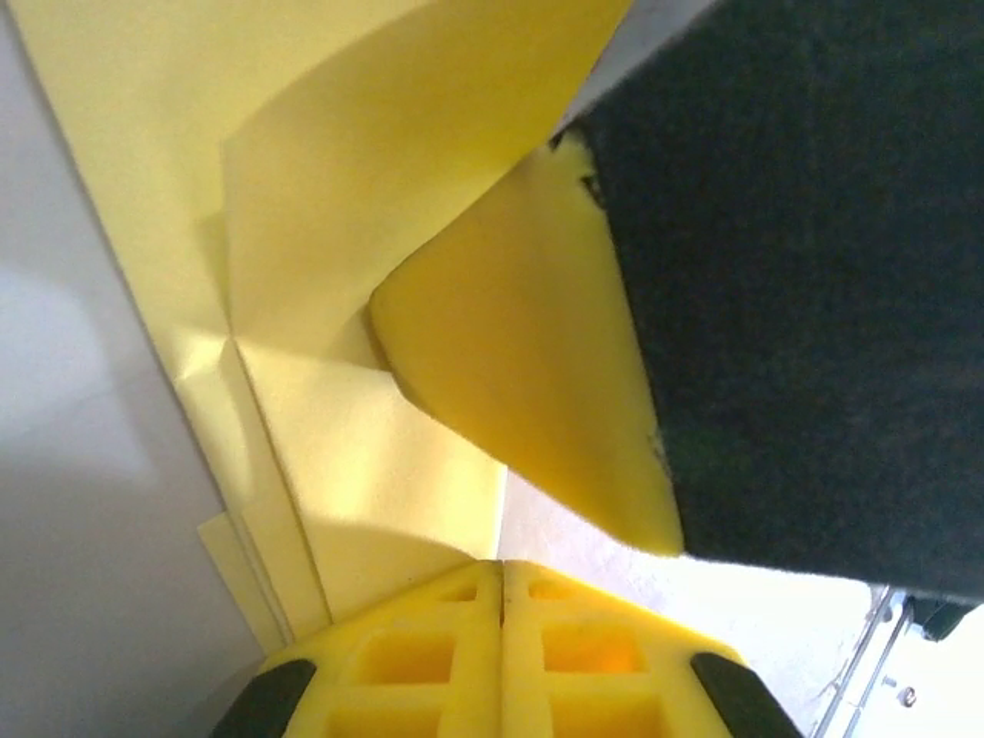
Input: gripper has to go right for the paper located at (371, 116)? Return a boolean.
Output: False
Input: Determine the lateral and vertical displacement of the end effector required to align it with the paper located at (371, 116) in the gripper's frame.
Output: Left 16 millimeters, up 68 millimeters
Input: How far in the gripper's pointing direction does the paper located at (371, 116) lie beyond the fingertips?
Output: 6 millimeters
